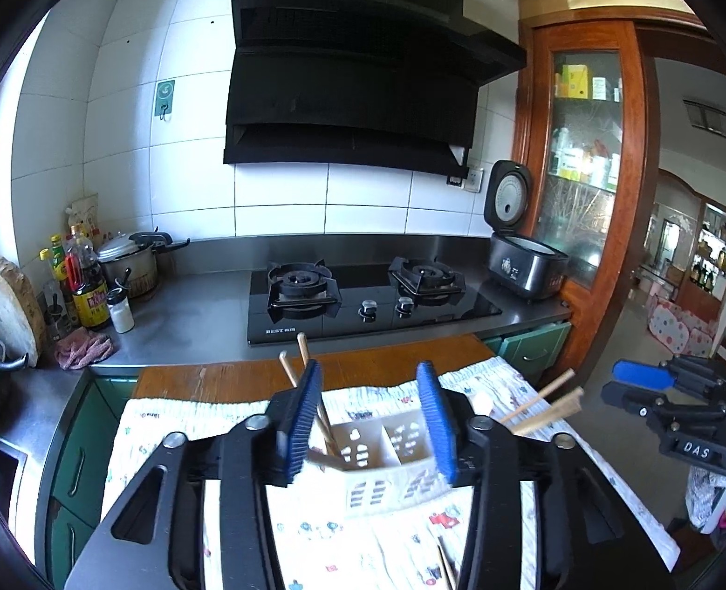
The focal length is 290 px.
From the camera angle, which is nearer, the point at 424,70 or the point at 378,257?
the point at 424,70

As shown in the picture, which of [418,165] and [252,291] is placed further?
[418,165]

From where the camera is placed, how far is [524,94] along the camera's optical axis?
944 mm

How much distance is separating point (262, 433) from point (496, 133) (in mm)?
1402

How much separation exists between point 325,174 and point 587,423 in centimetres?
195.4

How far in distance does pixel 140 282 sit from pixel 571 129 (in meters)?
1.73

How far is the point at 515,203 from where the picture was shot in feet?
3.49

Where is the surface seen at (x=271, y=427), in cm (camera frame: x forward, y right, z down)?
(7.7, -2.8, 4.0)

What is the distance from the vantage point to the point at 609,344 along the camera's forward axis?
99.2 cm

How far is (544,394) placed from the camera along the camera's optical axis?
0.26 metres

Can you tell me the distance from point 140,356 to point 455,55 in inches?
48.80

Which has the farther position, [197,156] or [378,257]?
[378,257]

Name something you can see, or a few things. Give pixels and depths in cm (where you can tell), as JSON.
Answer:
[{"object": "black gas hob", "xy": [366, 301], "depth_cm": 78.4}, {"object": "white utensil holder", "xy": [390, 464]}, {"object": "rice cooker", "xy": [520, 264], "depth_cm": 91.9}, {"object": "pot", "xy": [134, 264]}, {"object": "steel worktop", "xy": [203, 315], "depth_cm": 69.5}]

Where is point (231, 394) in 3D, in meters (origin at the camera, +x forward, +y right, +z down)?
(0.455, -0.236, 0.177)

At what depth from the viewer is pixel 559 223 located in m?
1.02

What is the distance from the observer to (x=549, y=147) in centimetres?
95.9

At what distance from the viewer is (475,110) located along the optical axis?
0.89m

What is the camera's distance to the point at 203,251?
90.4cm
